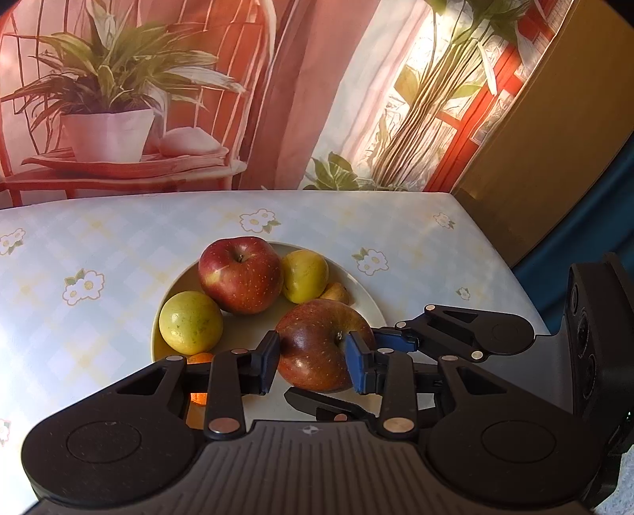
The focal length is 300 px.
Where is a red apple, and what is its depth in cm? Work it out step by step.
Location: (238, 270)
Opposite edges: (200, 281), (281, 271)
Span in the image = √((281 − 200)² + (281 − 271)²) = 82 px
True span ≈ 6.3 cm
Depth = focal length × true span ÷ span in the image = 300 × 6.3 ÷ 82 = 23.0 cm
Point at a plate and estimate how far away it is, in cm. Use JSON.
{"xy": [245, 331], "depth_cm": 24.0}
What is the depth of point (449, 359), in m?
0.09
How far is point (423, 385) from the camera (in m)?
0.09
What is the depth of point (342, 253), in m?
0.34
